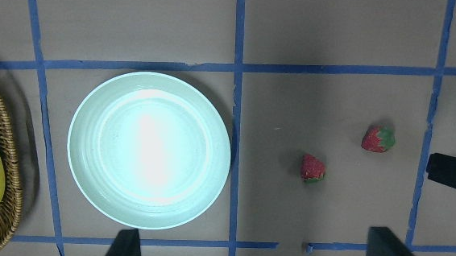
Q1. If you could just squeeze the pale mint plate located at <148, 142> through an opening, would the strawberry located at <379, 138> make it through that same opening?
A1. Yes

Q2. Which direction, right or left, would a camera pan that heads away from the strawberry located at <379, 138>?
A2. Left

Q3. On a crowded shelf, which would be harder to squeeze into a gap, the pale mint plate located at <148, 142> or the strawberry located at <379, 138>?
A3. The pale mint plate

